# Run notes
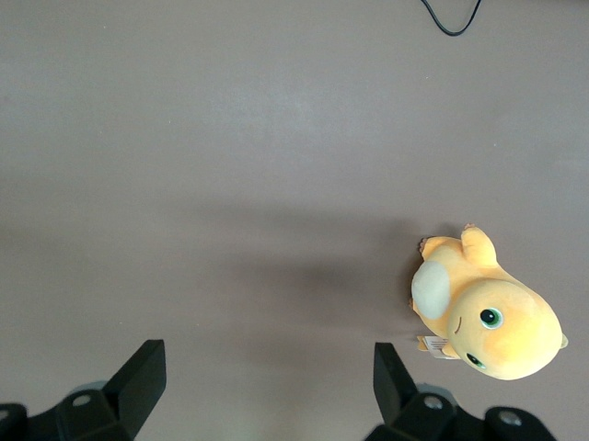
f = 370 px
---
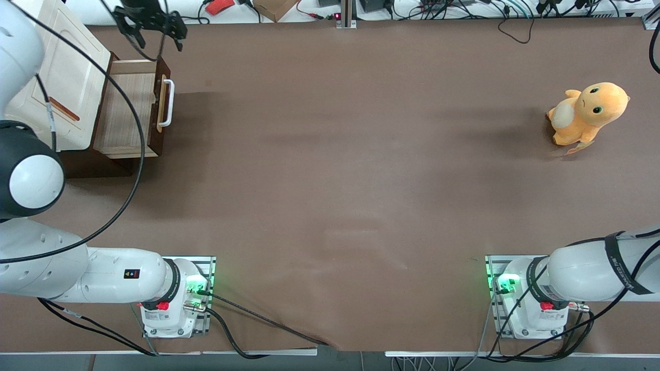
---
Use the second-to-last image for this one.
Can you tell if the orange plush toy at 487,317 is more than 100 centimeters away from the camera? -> No
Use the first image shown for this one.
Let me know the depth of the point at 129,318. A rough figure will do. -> 62 centimeters
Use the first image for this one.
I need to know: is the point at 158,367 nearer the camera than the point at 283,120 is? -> Yes
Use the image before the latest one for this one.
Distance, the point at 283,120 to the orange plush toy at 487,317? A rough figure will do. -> 38 centimeters
